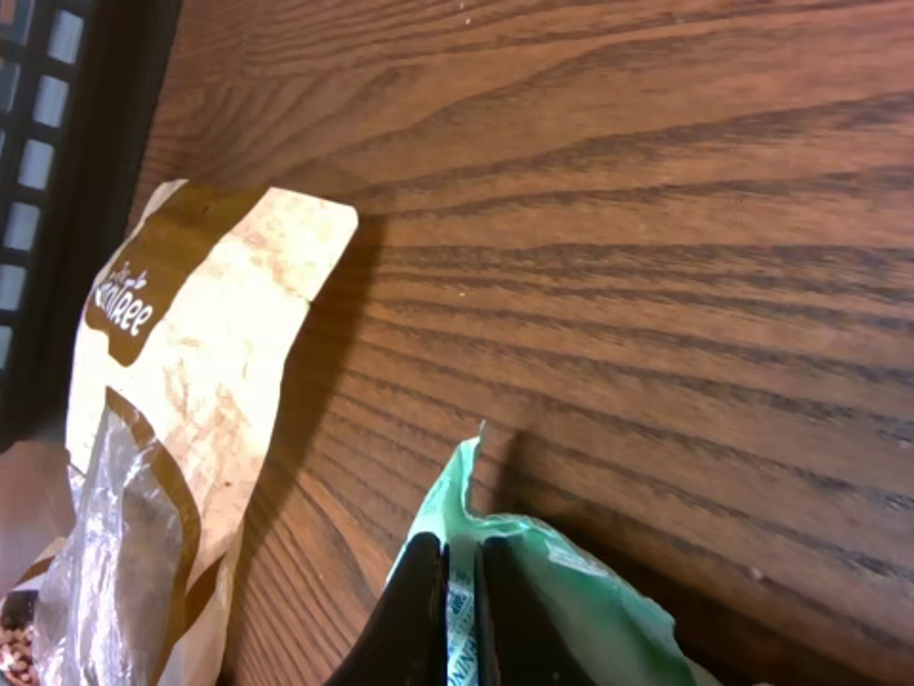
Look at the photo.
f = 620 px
lateral correction for the packet at <208, 282>: left
the packet at <208, 282> approach depth from the gripper tips: 8.8 centimetres
Tool tip up/down in camera frame to the packet at <208, 282>: up
